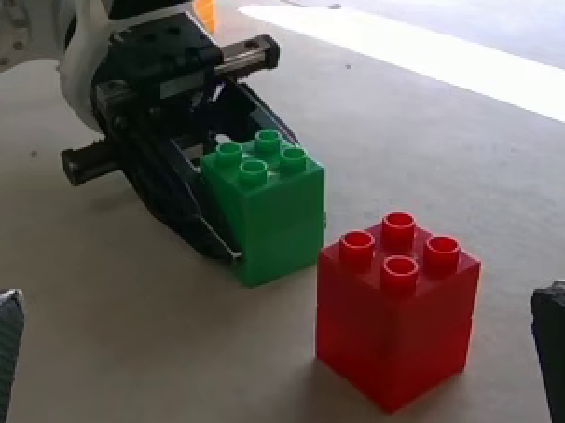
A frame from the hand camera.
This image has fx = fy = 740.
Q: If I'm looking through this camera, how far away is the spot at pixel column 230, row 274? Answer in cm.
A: Roughly 26.0 centimetres
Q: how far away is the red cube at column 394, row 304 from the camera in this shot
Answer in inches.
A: Roughly 7.4 inches
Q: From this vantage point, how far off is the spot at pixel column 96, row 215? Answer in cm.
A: Roughly 29.6 centimetres
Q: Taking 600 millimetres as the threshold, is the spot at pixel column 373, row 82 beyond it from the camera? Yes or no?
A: No
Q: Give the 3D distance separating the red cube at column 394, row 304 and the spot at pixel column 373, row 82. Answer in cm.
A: Roughly 23.8 centimetres
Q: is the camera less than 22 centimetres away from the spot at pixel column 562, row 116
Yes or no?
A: No
